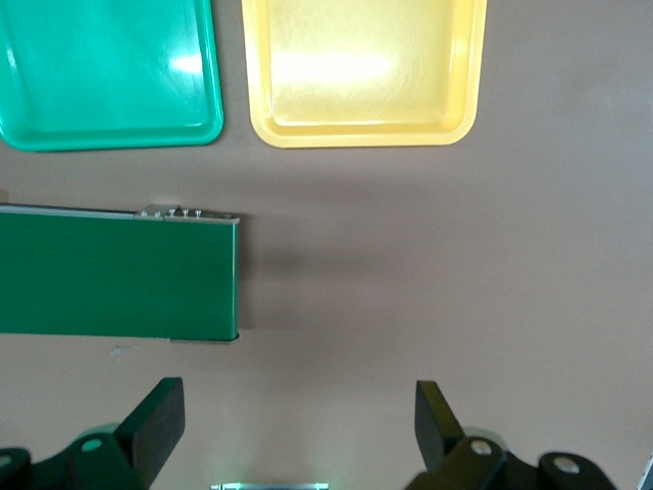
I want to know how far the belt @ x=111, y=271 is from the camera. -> Approximately 45cm
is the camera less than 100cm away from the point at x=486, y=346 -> Yes
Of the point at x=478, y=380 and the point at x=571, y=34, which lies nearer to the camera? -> The point at x=571, y=34
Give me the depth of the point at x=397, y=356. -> Approximately 59cm
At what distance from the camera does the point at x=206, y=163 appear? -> Approximately 49cm
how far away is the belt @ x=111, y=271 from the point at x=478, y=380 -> Approximately 54cm
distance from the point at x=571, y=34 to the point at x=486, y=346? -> Approximately 43cm
